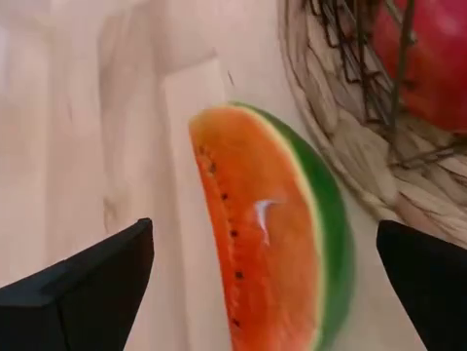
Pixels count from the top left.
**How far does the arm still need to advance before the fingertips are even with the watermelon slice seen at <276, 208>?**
0.027 metres.

